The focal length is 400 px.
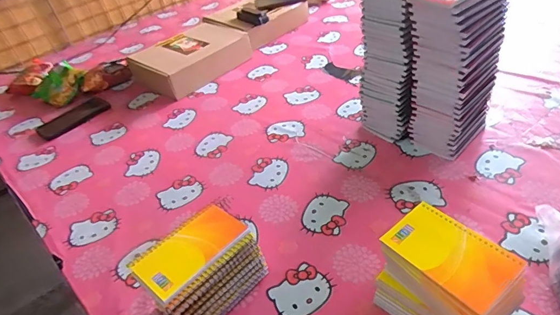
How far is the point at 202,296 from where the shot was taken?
0.50 m

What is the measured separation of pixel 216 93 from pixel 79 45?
0.83m

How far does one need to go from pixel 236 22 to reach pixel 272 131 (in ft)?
1.75

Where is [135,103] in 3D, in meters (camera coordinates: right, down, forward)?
(-0.371, -0.141, 1.077)

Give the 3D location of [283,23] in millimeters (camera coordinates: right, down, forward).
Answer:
(14, -424, 1266)

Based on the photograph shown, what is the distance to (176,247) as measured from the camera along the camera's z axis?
0.52 meters

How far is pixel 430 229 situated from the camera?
0.45 metres

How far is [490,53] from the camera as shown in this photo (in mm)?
612

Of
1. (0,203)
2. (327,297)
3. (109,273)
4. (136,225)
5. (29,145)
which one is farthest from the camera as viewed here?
(0,203)

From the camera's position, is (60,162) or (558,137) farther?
(60,162)

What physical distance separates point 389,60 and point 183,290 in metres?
0.48

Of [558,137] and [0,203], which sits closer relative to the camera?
[558,137]

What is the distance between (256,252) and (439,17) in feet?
1.37

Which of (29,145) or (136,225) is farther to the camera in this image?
(29,145)

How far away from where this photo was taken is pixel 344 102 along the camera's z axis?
2.949ft

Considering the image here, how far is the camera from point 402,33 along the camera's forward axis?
24.59 inches

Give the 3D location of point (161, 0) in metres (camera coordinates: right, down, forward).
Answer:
(-0.451, -0.608, 1.596)

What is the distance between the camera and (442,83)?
0.62m

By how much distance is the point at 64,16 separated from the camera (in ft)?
4.93

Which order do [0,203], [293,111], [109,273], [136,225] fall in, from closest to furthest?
1. [109,273]
2. [136,225]
3. [293,111]
4. [0,203]

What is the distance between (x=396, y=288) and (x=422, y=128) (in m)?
0.33

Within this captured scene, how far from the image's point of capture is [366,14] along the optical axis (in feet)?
2.19

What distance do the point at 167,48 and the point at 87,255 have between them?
66.6 cm
